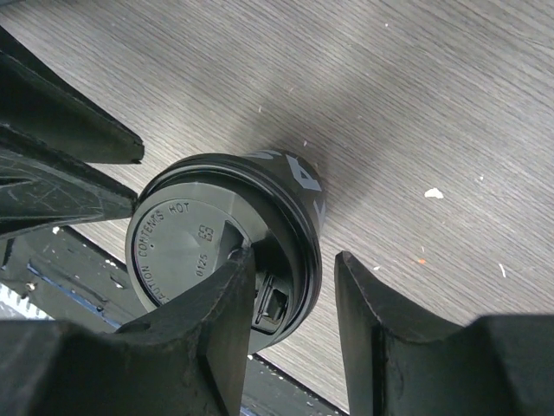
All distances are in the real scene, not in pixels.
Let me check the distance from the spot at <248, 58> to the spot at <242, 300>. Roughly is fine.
16 cm
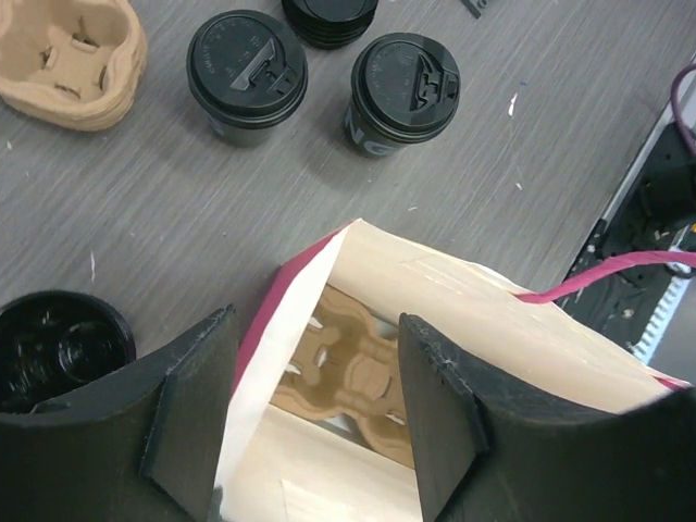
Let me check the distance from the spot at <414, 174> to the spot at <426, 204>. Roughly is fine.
3 cm
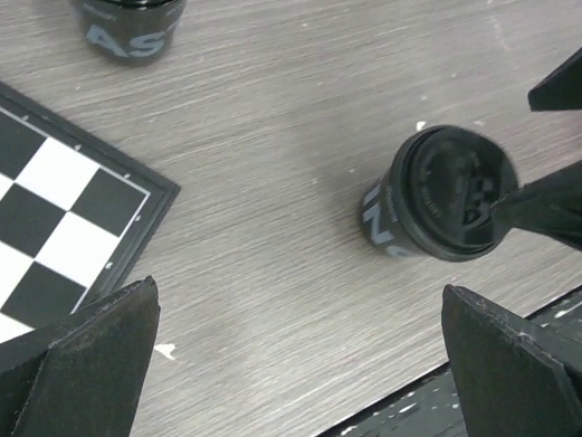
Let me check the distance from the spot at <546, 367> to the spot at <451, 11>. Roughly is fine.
46 cm
